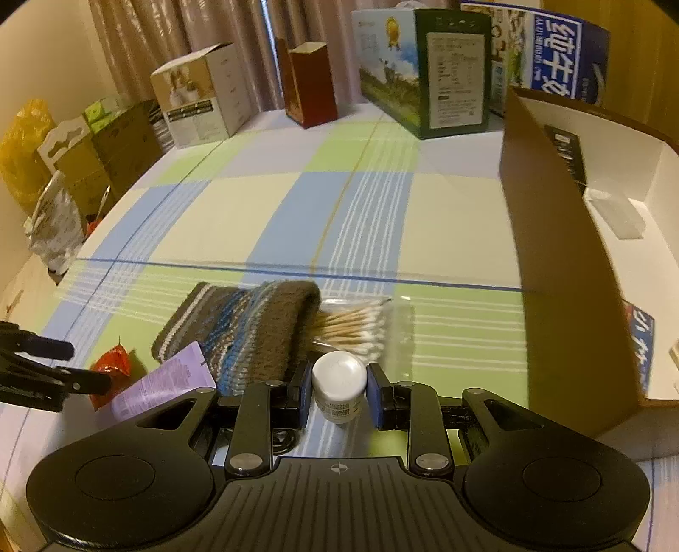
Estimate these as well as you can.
> Okay, the point at (104, 302) versus the point at (192, 192): which one's closer to the camera?
point at (104, 302)
> Depth-wise, which is further back, the point at (305, 82) or the point at (161, 148)?
point at (161, 148)
> Along the viewing direction, how far away is the point at (321, 352)? Report lengths in cm. Just the number.
21.2
> the depth at the point at (548, 486)? Report lengths in cm. Just the number.
4.3
> The point at (235, 269) is how far from the point at (305, 82)? Report lengths in cm. Just the number.
34.5
